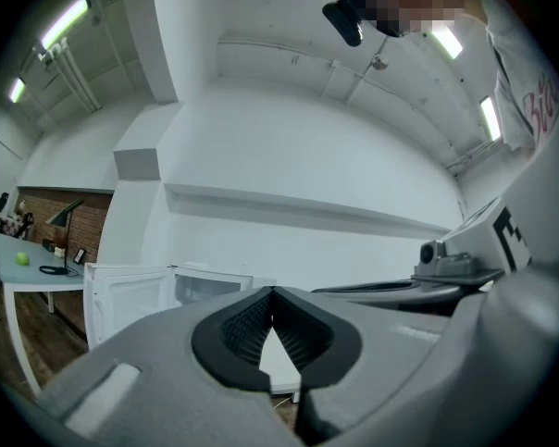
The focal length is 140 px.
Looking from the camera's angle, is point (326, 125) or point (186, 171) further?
point (326, 125)

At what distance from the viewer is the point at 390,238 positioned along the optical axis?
3.864 feet

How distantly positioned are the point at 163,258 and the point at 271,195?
2.774ft

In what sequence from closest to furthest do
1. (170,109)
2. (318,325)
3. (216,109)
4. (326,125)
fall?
(318,325), (170,109), (216,109), (326,125)

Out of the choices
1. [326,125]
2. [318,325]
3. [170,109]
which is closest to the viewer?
[318,325]

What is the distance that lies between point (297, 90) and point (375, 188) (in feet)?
4.885

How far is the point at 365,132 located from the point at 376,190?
826 mm

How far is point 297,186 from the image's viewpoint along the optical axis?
90.4 cm

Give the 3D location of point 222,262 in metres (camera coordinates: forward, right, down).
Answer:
(0.843, -0.364, 0.252)

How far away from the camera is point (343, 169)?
1.041 m

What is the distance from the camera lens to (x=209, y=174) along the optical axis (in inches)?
31.77

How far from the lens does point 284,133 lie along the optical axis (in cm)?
102.6

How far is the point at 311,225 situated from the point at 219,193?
693 millimetres

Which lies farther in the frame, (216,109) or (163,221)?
(216,109)

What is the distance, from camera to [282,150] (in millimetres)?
968

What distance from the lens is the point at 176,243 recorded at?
80.4 cm

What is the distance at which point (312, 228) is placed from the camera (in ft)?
3.384

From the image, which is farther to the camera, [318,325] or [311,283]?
[311,283]

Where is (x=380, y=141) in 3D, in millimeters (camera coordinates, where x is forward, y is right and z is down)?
(1356, 1261, -1004)

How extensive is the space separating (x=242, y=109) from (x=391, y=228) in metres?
1.853

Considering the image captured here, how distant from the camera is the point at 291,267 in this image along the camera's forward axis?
926mm

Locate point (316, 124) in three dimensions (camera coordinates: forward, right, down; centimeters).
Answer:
(115.0, 35.8, -95.0)

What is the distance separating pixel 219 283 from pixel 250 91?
5.925 feet
